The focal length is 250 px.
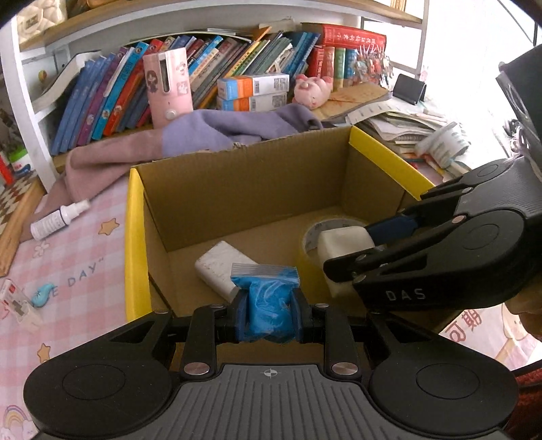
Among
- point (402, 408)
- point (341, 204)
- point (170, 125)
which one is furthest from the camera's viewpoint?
point (170, 125)

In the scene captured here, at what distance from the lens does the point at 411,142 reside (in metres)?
0.43

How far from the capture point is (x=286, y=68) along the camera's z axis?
1.669 feet

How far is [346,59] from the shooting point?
1.758 ft

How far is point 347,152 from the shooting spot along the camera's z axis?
28.3cm

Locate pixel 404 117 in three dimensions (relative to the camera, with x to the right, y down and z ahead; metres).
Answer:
(0.267, -0.236, 0.425)

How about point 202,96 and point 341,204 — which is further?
point 202,96

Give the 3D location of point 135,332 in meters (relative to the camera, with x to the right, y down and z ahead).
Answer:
(-0.050, 0.036, 0.078)

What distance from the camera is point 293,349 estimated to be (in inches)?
8.33

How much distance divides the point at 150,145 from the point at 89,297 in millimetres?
264

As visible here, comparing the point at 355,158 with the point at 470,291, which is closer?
the point at 470,291

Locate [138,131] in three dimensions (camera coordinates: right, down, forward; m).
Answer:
(-0.295, -0.225, 0.468)

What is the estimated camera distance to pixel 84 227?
0.32 m

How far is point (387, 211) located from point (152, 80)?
1.457 ft

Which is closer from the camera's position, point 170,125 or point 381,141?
point 170,125

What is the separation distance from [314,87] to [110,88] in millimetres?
438

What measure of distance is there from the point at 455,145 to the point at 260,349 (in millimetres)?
481

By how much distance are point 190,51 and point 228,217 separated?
1.310 ft

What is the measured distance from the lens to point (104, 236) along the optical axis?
0.996 feet

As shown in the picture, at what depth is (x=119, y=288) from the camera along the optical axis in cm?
24.9

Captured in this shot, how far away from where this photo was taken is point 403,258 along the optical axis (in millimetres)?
107

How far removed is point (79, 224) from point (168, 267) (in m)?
0.21

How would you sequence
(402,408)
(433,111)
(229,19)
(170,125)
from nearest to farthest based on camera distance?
(402,408), (170,125), (433,111), (229,19)
